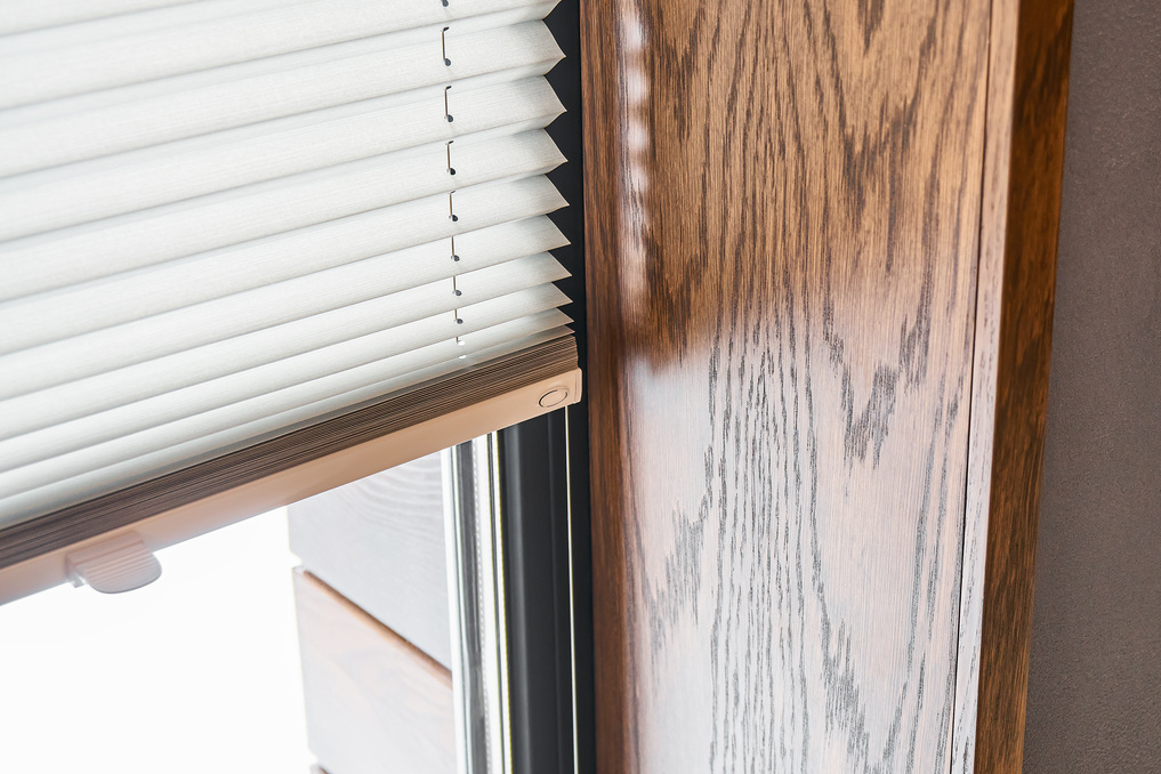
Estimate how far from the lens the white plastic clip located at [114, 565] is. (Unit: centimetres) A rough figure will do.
60cm
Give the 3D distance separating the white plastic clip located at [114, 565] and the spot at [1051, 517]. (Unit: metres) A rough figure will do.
0.42m
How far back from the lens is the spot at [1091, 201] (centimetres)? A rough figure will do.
66cm
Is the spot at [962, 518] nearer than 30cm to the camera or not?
no
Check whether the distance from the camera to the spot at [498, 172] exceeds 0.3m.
yes
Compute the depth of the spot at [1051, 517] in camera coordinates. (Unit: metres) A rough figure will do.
0.69m
